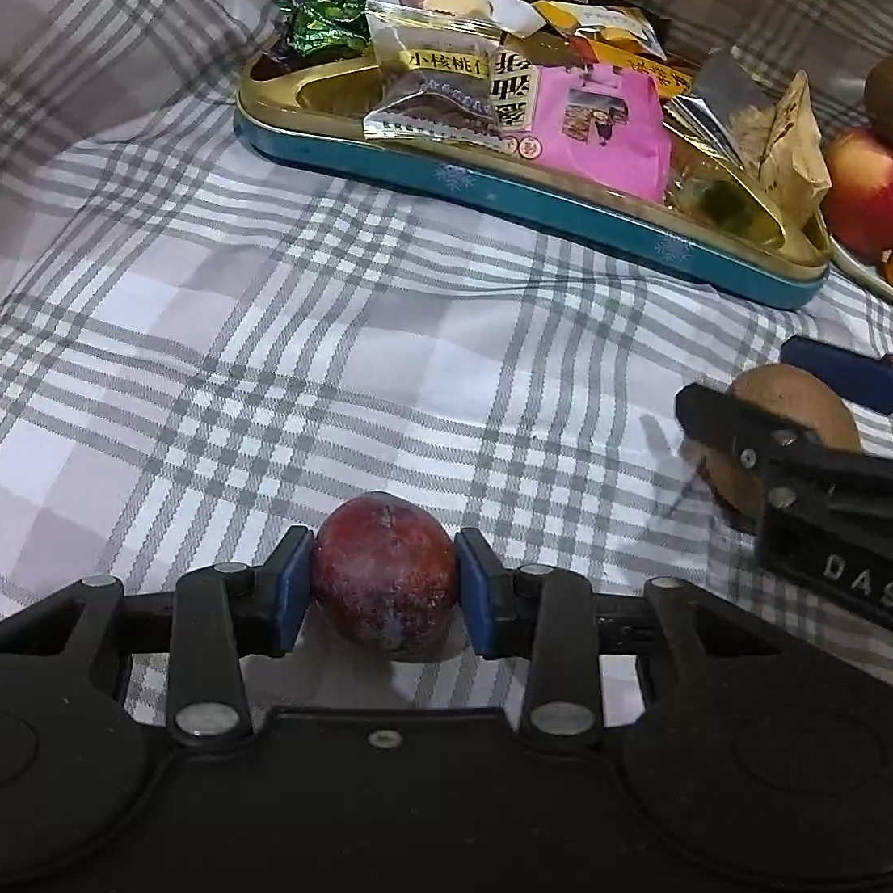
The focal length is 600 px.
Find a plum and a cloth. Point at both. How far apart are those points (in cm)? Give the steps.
Plum: at (383, 577), depth ≈ 12.7 cm
Cloth: at (238, 391), depth ≈ 19.3 cm
Gap in the image plane ≈ 6.3 cm
Depth gap = 19.3 − 12.7 = 6.6 cm
Distance = √(gap in the image plane² + depth gap²) = √(6.3² + 6.6²) = 9.1 cm
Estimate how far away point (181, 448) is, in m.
0.181
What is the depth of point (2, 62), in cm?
16.8
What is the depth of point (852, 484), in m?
0.110
